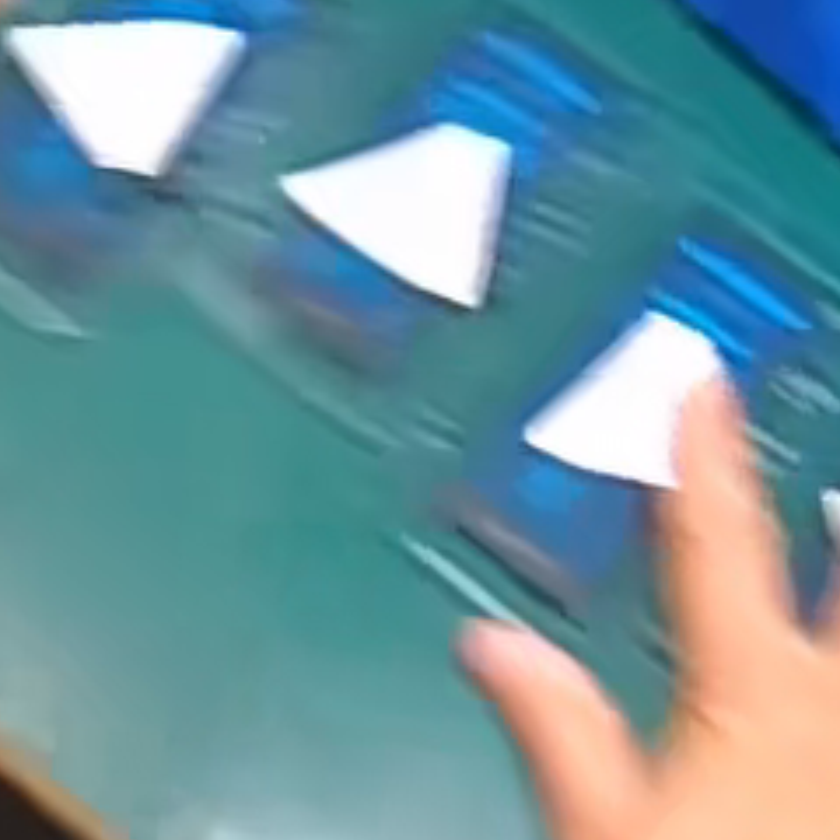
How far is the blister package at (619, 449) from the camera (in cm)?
49.2
